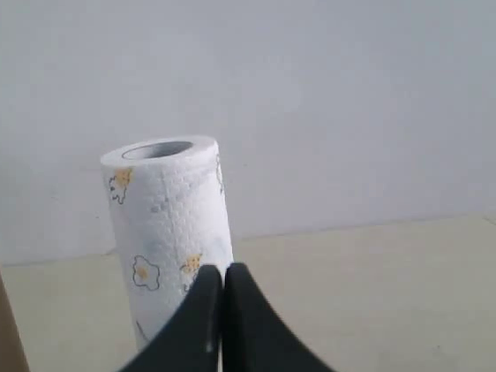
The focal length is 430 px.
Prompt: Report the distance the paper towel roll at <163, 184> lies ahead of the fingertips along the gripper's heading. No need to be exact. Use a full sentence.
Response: Projected onto the approach axis, the distance from the fingertips to the paper towel roll at <163, 184> comes to 15 cm.

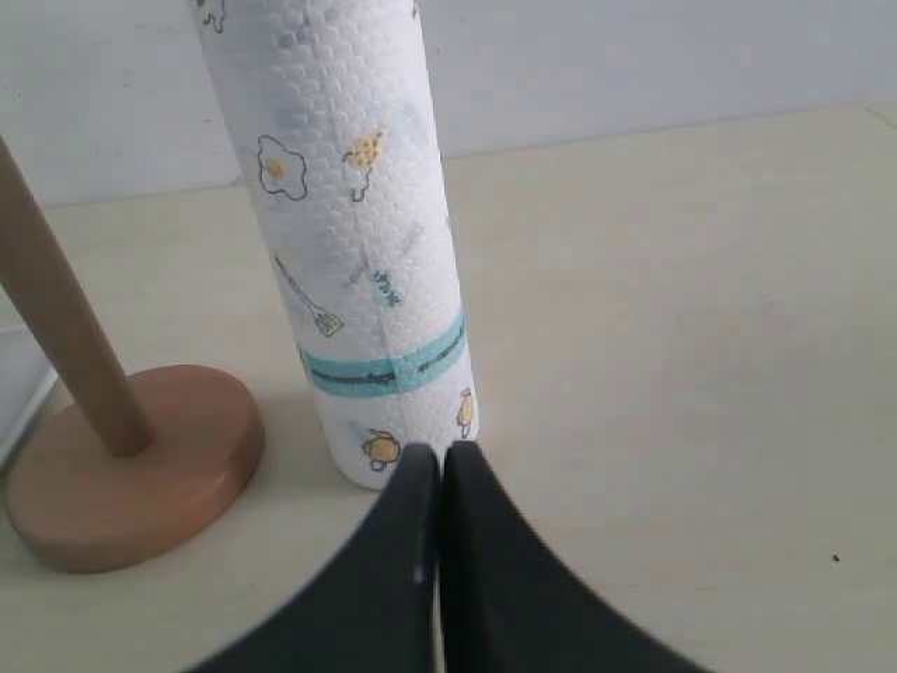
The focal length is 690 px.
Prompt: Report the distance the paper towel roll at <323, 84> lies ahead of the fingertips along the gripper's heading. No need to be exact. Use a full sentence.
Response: Projected onto the approach axis, the distance from the fingertips to the paper towel roll at <323, 84> comes to 15 cm.

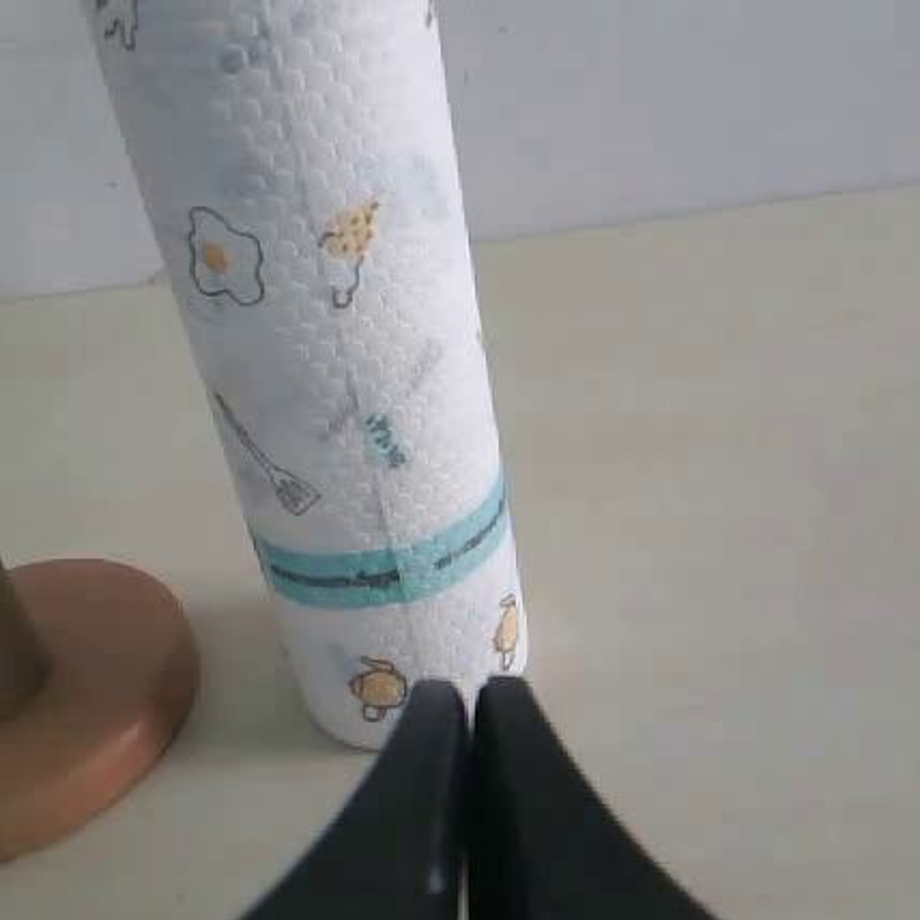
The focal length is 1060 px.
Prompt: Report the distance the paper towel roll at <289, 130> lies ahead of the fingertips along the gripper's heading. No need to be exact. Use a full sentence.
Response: Projected onto the approach axis, the distance from the fingertips to the paper towel roll at <289, 130> comes to 15 cm.

